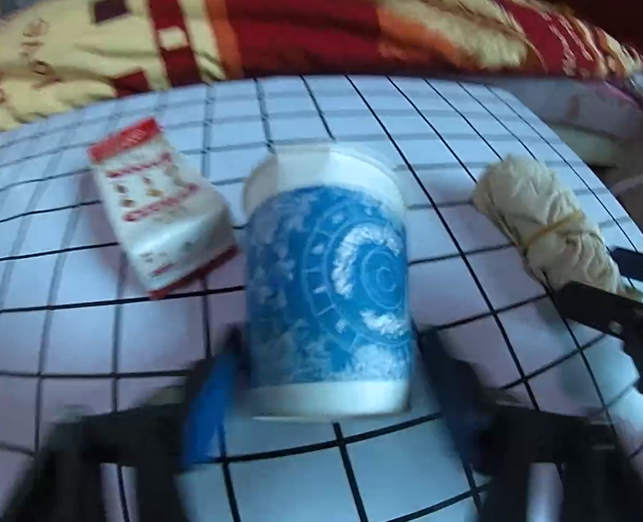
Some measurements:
**How far is the spot at 298,286 from me, looking through this camera? Answer in a sentence.**
Judging by eye, the spot at 298,286 is 88 mm from the camera.

**Along the viewing direction, how far away is the spot at 315,170? Answer in a sentence.**
The spot at 315,170 appears at a camera distance of 100 mm.

**Between the spot at 315,170 and the spot at 552,290, what's the distance? Answer in a sentence.**
Measured point to point, the spot at 315,170 and the spot at 552,290 are 155 mm apart.

**How far into the scene is the spot at 428,499, counting from the camera? Answer in a sentence.**
Judging by eye, the spot at 428,499 is 101 mm from the camera.

